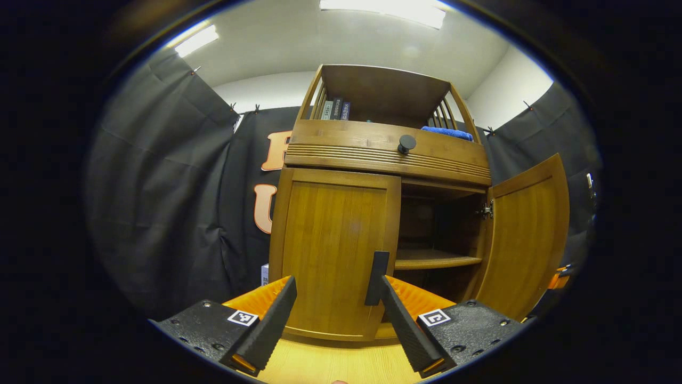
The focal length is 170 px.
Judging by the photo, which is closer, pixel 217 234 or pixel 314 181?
pixel 314 181

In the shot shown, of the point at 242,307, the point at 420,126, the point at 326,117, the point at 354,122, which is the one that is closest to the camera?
the point at 242,307

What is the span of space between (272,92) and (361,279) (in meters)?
2.095

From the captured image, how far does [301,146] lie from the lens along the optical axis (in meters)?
0.388

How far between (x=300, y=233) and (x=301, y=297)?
17.6 centimetres

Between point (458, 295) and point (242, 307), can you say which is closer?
point (242, 307)

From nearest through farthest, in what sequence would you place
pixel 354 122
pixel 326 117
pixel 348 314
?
1. pixel 348 314
2. pixel 354 122
3. pixel 326 117

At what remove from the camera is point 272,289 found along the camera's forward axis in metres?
0.110

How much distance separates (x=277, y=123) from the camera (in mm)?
998

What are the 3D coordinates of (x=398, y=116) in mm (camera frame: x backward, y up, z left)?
(-800, 485, -316)

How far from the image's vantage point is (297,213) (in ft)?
1.158

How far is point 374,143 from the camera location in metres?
0.376

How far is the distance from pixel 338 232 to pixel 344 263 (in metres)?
0.076

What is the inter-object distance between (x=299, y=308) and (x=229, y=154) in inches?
42.85

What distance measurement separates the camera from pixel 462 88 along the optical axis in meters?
1.207

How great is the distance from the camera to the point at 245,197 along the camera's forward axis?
92.5 centimetres

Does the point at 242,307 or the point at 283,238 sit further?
the point at 283,238

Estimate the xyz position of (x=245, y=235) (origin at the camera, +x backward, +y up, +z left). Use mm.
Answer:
(-900, -282, 578)

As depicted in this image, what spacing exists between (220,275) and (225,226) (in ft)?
1.163

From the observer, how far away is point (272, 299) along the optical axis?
0.096 metres

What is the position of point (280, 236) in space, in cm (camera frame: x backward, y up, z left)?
(-34.2, -10.2, 12.9)

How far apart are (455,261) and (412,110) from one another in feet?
2.601

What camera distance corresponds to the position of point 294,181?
0.366 metres
